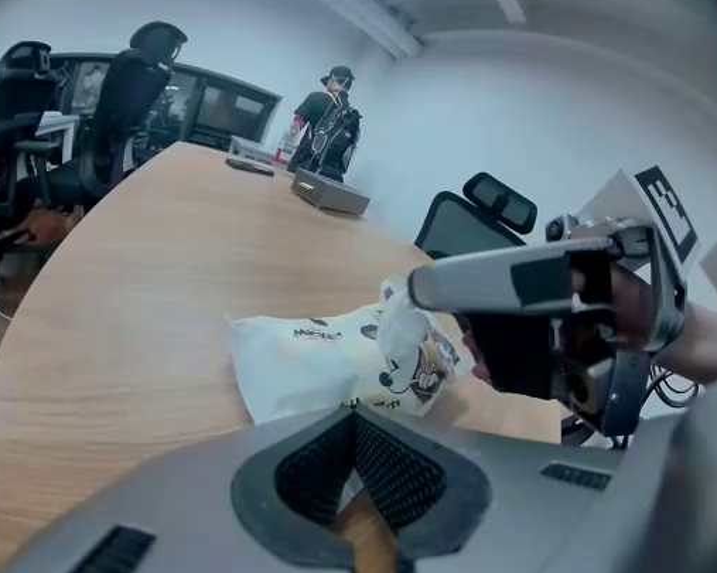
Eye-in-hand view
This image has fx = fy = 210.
- point [376, 132] camera distance (m): 2.024
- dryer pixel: No dryer in this image.
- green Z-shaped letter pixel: No green Z-shaped letter visible.
